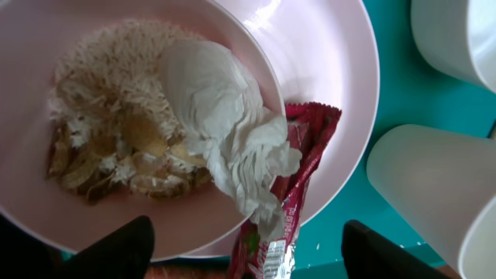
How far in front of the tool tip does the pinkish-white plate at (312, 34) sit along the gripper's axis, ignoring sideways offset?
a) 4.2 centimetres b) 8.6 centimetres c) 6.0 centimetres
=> b
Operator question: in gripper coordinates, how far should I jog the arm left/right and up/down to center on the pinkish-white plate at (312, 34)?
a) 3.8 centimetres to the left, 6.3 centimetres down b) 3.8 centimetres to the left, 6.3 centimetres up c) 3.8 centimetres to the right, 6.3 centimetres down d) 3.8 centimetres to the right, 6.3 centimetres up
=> d
